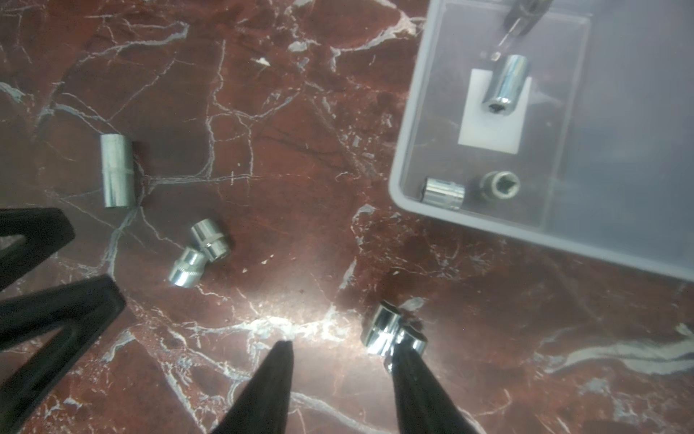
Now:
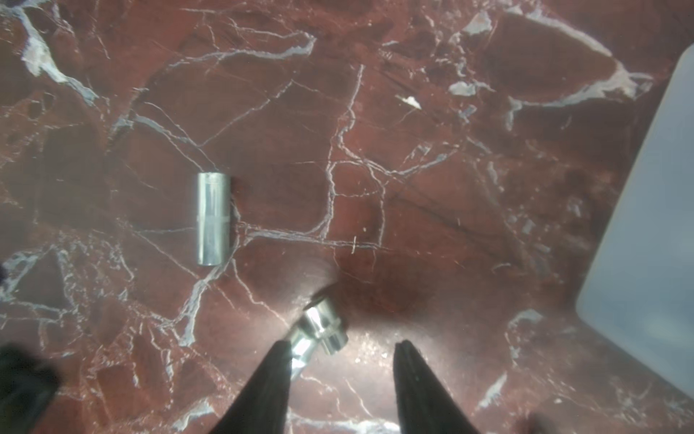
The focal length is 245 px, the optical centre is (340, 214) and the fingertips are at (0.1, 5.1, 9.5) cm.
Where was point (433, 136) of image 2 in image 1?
[281, 84]
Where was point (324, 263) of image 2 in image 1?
[210, 196]
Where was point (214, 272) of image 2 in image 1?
[126, 220]
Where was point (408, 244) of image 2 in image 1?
[272, 170]
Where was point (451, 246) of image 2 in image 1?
[303, 166]
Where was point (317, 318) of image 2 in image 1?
[195, 231]
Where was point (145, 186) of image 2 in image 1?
[66, 160]
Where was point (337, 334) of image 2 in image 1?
[217, 244]
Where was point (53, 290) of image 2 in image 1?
out of view
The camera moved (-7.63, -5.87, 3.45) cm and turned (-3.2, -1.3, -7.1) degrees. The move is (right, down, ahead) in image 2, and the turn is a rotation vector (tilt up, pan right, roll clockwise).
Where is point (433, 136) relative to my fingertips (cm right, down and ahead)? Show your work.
Same point in image 1: (281, 84)
Lens distortion: small
With the camera's turn undone = (281, 84) rotated by (3.2, 1.3, 7.1) degrees = (303, 60)
Parallax in x = 303 - 433 = -130 px
Pixels from centre = 303 - 340 = -37 px
Depth = (focal length * move right - pixels from centre * move ahead) / parallax = (245 * (-7.63) - (-37) * 3.45) / (-130) = (-1869.35 - (-127.65)) / (-130) = -1741.7 / (-130) = 13.4 cm
Right of the camera ≈ 5.1 cm
Down from the camera ≈ -4.0 cm
From the fingertips = (right, down, depth) - fingertips = (5.1, -4.0, 13.4) - (0.1, 5.1, 9.5) = (5.0, -9.1, 3.9) cm
Between the fingers? no
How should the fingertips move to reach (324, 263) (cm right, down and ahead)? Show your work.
Same point in image 1: (210, 196)
Lens distortion: small
With the camera's turn undone = (210, 196) rotated by (3.2, 1.3, 7.1) degrees = (220, 167)
Parallax in x = 220 - 324 = -104 px
Pixels from centre = 220 - 340 = -120 px
Depth = (focal length * move right - pixels from centre * move ahead) / parallax = (245 * (-7.63) - (-120) * 3.45) / (-104) = (-1869.35 - (-414)) / (-104) = -1455.35 / (-104) = 14.0 cm
Right of the camera ≈ -1.0 cm
Down from the camera ≈ 2.6 cm
From the fingertips = (right, down, depth) - fingertips = (-1.0, 2.6, 14.0) - (0.1, 5.1, 9.5) = (-1.1, -2.5, 4.5) cm
Between the fingers? no
